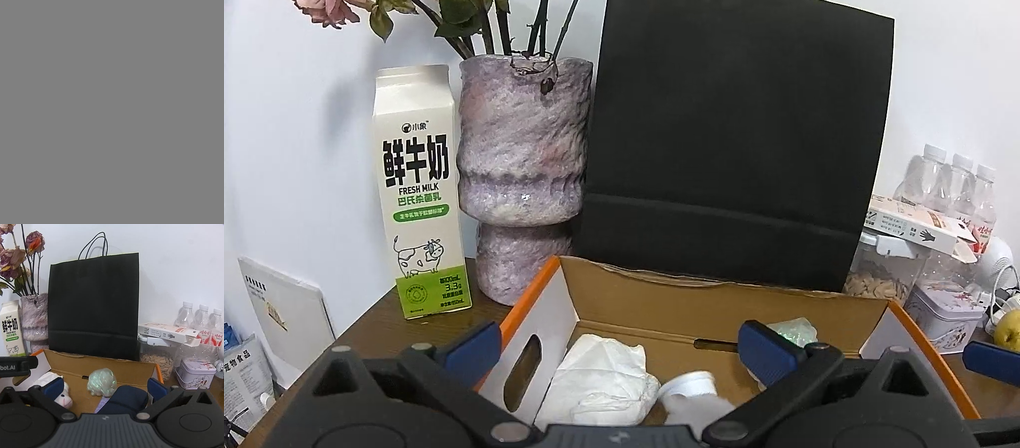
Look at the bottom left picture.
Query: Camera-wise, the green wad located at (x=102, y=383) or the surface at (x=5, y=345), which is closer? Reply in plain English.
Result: Between the green wad located at (x=102, y=383) and the surface at (x=5, y=345), the one that comes first in depth is the green wad located at (x=102, y=383).
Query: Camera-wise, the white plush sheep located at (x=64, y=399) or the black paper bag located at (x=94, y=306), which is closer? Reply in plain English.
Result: Between the white plush sheep located at (x=64, y=399) and the black paper bag located at (x=94, y=306), the one that comes first in depth is the white plush sheep.
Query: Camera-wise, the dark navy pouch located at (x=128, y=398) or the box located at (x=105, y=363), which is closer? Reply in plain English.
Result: Between the dark navy pouch located at (x=128, y=398) and the box located at (x=105, y=363), the one that comes first in depth is the dark navy pouch.
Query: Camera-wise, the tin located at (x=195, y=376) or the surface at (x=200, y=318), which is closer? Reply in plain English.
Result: Between the tin located at (x=195, y=376) and the surface at (x=200, y=318), the one that comes first in depth is the tin located at (x=195, y=376).
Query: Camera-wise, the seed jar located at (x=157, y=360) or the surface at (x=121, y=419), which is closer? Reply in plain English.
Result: Between the seed jar located at (x=157, y=360) and the surface at (x=121, y=419), the one that comes first in depth is the surface at (x=121, y=419).
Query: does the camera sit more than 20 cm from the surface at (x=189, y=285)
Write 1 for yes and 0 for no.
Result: 1
